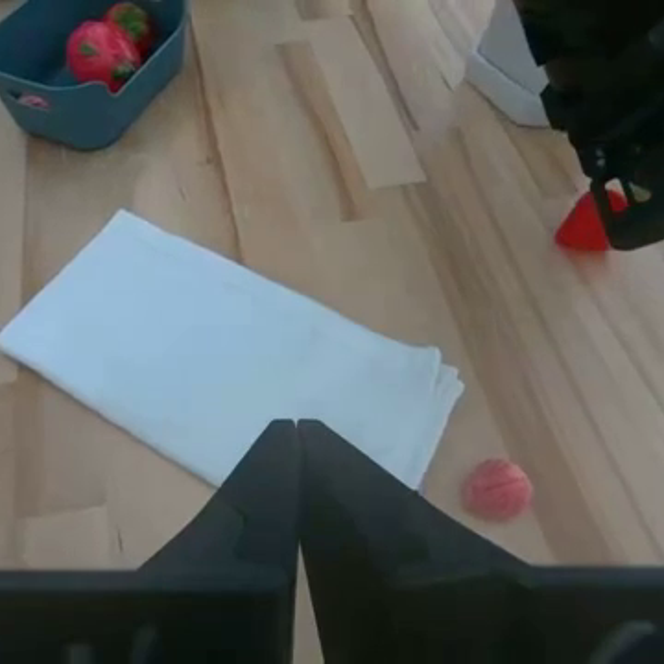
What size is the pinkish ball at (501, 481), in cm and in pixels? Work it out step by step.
True size ~ 3.0 cm
Opposite edges: (483, 518), (511, 462)
Apparent size = sqrt((511 - 483)**2 + (518 - 462)**2) = 63 px
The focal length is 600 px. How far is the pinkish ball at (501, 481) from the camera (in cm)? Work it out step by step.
Depth = focal length * true size / apparent size = 600 * 3.0 / 63 = 28.6 cm
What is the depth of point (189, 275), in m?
0.359
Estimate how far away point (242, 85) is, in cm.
46.8
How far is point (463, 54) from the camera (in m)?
0.482
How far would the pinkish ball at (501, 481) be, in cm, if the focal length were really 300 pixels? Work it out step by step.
Depth = focal length * true size / apparent size = 300 * 3.0 / 63 = 14.3 cm
